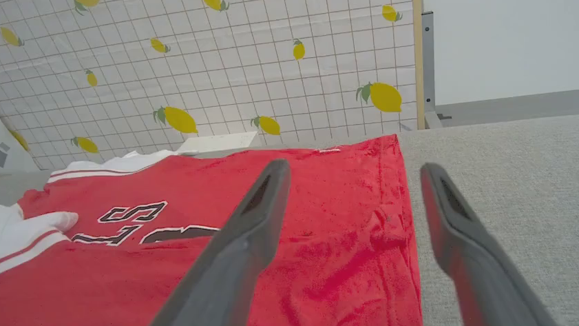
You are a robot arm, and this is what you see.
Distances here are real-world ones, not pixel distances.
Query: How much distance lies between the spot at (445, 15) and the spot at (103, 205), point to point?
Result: about 888 millimetres
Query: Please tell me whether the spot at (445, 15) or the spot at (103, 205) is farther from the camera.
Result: the spot at (445, 15)
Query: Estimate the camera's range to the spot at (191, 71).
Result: about 944 millimetres
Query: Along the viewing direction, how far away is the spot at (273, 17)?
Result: about 819 millimetres
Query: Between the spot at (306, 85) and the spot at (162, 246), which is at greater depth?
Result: the spot at (306, 85)
